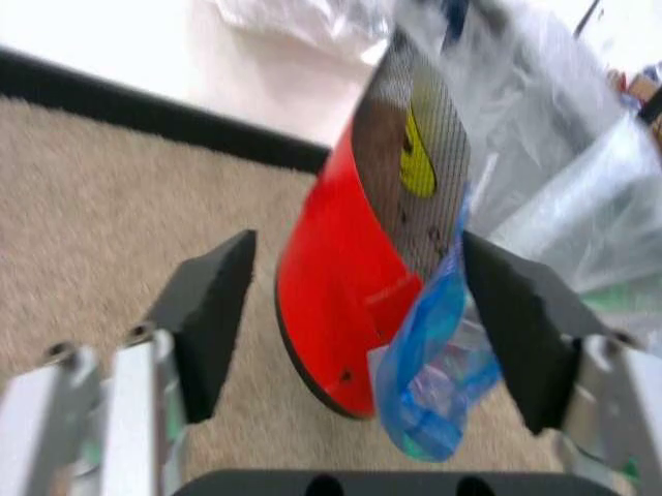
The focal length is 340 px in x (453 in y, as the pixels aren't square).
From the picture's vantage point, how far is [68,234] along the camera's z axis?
369mm

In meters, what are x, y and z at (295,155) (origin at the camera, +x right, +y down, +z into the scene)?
(-0.063, -0.127, 0.602)

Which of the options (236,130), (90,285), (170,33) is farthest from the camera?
(236,130)

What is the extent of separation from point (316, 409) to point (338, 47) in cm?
35.5

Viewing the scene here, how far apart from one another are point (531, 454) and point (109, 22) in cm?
73.6

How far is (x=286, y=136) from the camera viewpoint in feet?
1.90

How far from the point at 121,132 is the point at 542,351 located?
547mm

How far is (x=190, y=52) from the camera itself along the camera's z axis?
45.8 centimetres

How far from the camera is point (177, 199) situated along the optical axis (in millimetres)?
464

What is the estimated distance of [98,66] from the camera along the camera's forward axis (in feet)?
1.43

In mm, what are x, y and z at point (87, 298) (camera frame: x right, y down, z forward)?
(-252, 38, 344)

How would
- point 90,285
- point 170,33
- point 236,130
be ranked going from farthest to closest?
1. point 236,130
2. point 170,33
3. point 90,285

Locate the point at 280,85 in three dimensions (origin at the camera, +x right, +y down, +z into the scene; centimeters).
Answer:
(-7.7, -19.2, 52.1)

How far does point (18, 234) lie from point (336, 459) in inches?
15.10

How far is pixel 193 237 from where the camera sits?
1.457ft

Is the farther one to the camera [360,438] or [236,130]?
[236,130]

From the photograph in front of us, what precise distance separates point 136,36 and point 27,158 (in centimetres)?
17.0

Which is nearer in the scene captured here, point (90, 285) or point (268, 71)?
point (90, 285)

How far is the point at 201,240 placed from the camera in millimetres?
449

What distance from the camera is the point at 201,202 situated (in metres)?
0.48

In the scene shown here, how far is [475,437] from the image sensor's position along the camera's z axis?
48.0 centimetres

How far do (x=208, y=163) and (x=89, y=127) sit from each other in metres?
0.16
